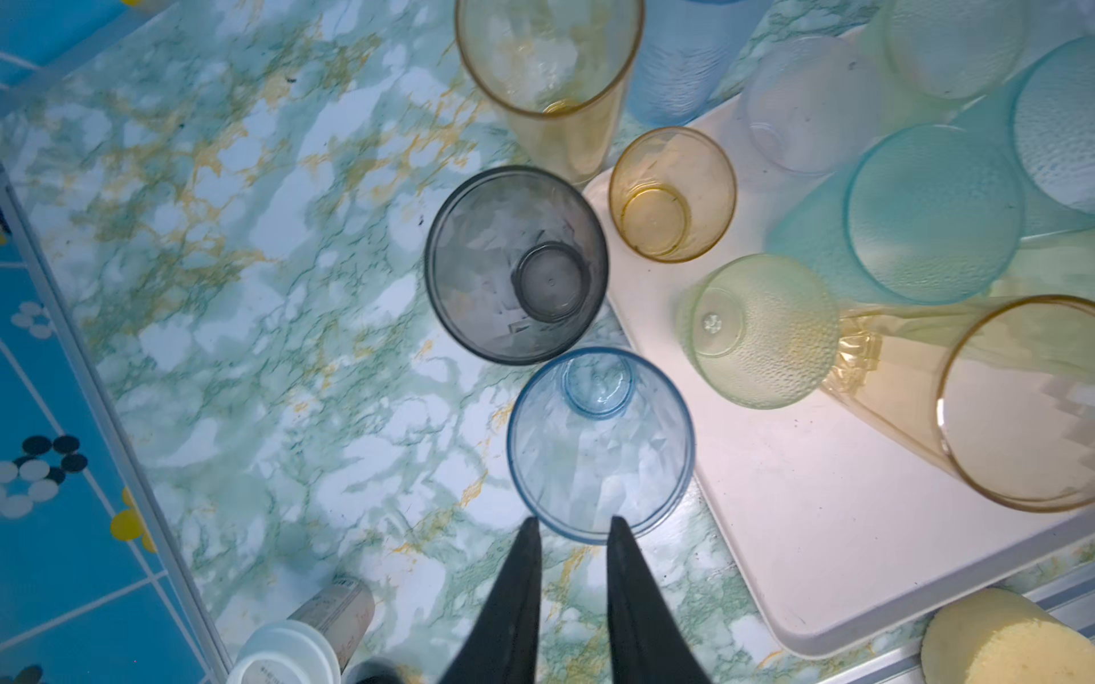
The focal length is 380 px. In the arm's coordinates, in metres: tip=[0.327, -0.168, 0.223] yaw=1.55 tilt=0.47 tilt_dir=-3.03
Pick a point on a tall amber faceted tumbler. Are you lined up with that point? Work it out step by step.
Tall amber faceted tumbler: pixel (971, 378)
Spot straight below the gripper: (584, 386)
Gap right in the image: about 0.165 m
Gap up in the image: about 0.025 m
Image right, in the arm's axes = (cos(yaw), sin(yaw)) = (cos(1.55), sin(1.55)) = (0.021, 1.000)
Image up, in the arm's axes = (-sin(yaw), cos(yaw)) = (-1.000, 0.021)
Move = gap right * image right + gap up * image up = 0.165 * (0.021, 1.000) + 0.025 * (-1.000, 0.021) = (-0.022, 0.166) m
New position = tip + move = (0.327, -0.168) + (-0.022, 0.166) = (0.305, -0.002) m
Length of the move = sqrt((-0.022)^2 + 0.166^2) = 0.167 m
Lined up (within 0.02 m)? 0.167 >= 0.02, so no
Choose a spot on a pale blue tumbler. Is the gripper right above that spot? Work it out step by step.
Pale blue tumbler: pixel (907, 231)
Spot straight below the gripper: (584, 386)
Gap right in the image: about 0.154 m
Gap up in the image: about 0.087 m
Image right, in the arm's axes = (cos(yaw), sin(yaw)) = (cos(1.55), sin(1.55)) = (0.021, 1.000)
Image up, in the arm's axes = (-sin(yaw), cos(yaw)) = (-1.000, 0.021)
Move = gap right * image right + gap up * image up = 0.154 * (0.021, 1.000) + 0.087 * (-1.000, 0.021) = (-0.084, 0.156) m
New position = tip + move = (0.327, -0.168) + (-0.084, 0.156) = (0.243, -0.012) m
Length of the move = sqrt((-0.084)^2 + 0.156^2) = 0.177 m
Lined up (within 0.02 m)? 0.177 >= 0.02, so no
